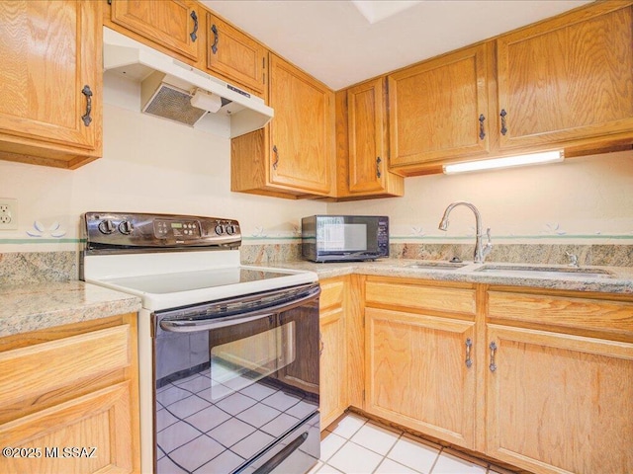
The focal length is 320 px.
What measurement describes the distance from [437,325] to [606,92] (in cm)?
128

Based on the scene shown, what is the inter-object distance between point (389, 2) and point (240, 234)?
52.9 inches

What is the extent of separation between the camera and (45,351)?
744mm

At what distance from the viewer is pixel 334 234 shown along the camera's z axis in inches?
75.0

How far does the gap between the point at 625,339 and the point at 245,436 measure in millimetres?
1379

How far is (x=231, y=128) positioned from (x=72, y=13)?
0.87m

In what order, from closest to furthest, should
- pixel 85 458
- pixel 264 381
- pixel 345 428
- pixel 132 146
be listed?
1. pixel 85 458
2. pixel 264 381
3. pixel 132 146
4. pixel 345 428

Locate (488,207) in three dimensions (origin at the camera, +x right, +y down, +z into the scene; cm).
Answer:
(102, -17, 192)

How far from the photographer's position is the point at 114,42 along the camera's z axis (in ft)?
3.70

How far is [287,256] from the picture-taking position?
217cm

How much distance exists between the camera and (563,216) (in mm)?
1701

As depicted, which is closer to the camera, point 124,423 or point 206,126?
point 124,423

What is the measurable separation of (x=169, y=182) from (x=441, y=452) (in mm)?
1853

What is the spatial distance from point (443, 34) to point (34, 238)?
2.04 m

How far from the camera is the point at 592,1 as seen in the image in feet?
4.63

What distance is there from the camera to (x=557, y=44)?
4.95 feet

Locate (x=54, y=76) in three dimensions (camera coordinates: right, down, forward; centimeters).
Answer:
(-82, -50, 101)

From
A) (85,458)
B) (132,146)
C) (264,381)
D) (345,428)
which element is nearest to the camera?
(85,458)

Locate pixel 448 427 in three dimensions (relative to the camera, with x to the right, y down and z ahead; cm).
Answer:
(61, 89, 150)

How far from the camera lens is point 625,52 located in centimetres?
138

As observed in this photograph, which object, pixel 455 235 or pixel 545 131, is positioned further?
pixel 455 235

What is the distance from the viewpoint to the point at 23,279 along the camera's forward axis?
3.75 feet

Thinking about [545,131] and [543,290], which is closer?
[543,290]
